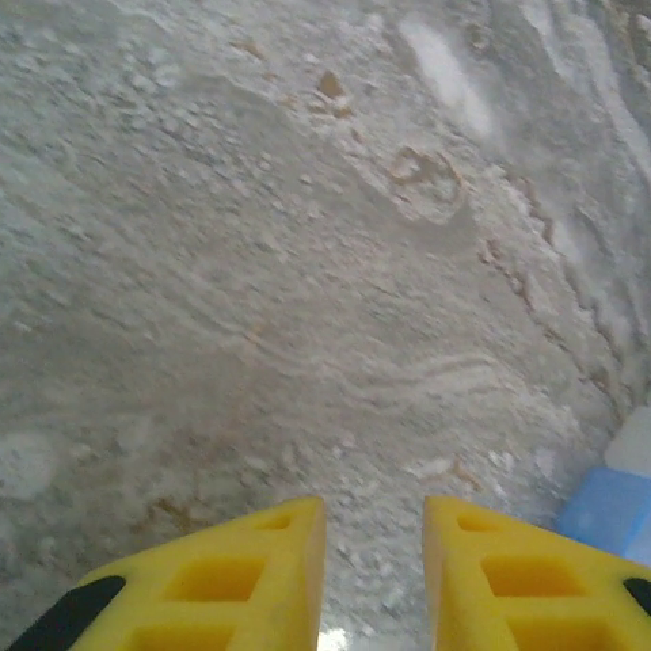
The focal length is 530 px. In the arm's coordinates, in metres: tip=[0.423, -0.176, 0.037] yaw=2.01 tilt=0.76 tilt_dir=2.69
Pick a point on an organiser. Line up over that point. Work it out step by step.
Organiser: at (631, 509)
Going straight down, the gripper lands at: (320, 499)
Offset right in the image ≈ 0.086 m
Offset up in the image ≈ -0.014 m
Image right, in the arm's axes = (cos(yaw), sin(yaw)) = (cos(2.01), sin(2.01)) = (-0.425, 0.905)
Image up, in the arm's axes = (-sin(yaw), cos(yaw)) = (-0.905, -0.425)
Move = offset right * image right + offset up * image up = 0.086 * (-0.425, 0.905) + (-0.014) * (-0.905, -0.425) = (-0.024, 0.084) m
Target = tip + move = (0.423, -0.176) + (-0.024, 0.084) = (0.399, -0.092) m
Length of the move = sqrt((-0.024)^2 + 0.084^2) = 0.087 m
Already lined up (within 0.02 m)? 0.087 >= 0.02, so no
